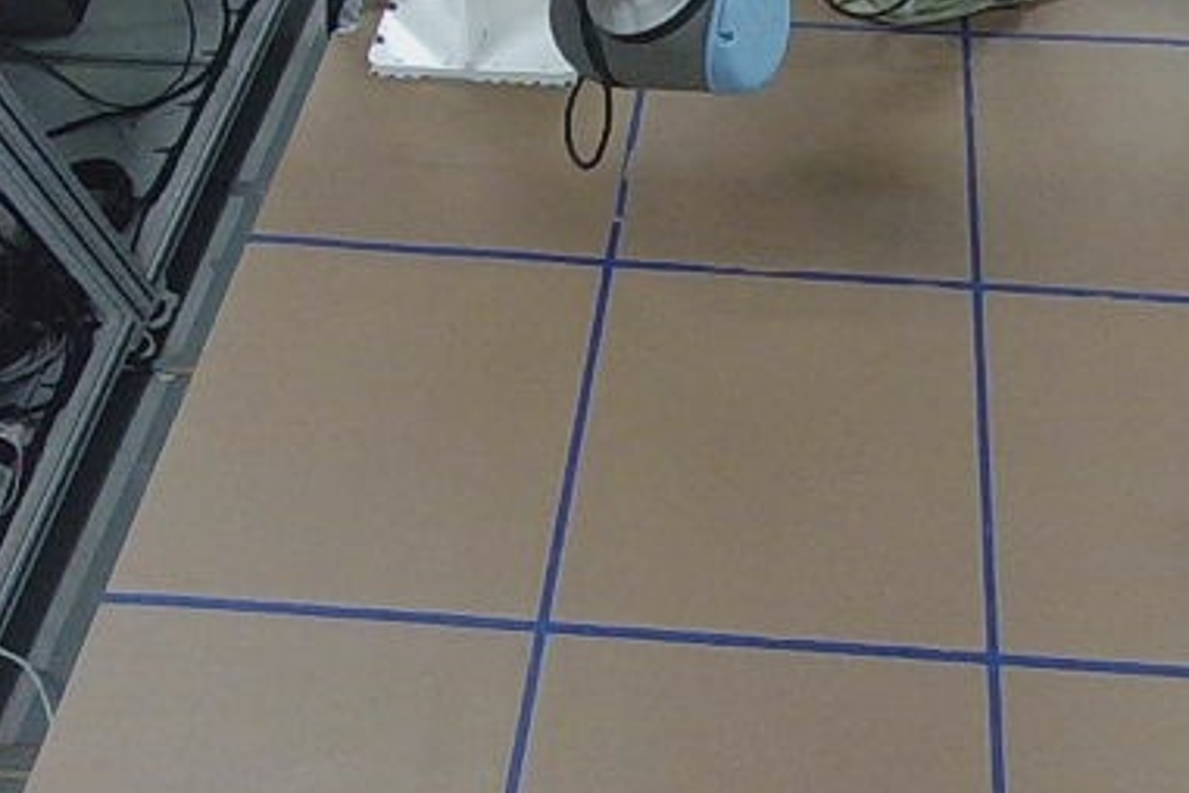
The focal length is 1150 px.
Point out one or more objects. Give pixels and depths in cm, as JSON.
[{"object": "white pedestal base", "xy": [482, 7], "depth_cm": 140.5}]
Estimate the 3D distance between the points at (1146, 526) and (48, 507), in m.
1.75
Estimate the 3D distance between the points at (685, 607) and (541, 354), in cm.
31.1
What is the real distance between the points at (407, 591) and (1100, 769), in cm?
61.9
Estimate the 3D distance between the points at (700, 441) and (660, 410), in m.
0.06
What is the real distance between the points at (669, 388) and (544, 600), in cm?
24.4
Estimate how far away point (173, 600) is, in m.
1.03
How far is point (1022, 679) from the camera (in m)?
1.00
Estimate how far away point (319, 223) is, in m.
1.28
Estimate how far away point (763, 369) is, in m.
1.18
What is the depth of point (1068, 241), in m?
1.27
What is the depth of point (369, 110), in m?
1.39
